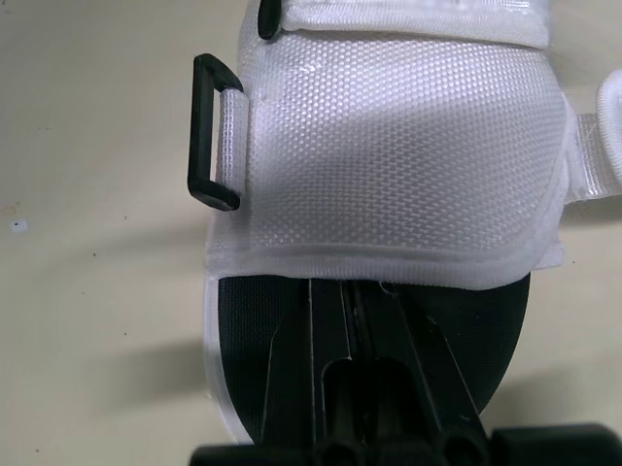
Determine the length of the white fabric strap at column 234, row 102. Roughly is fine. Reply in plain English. Approximately 2 cm.
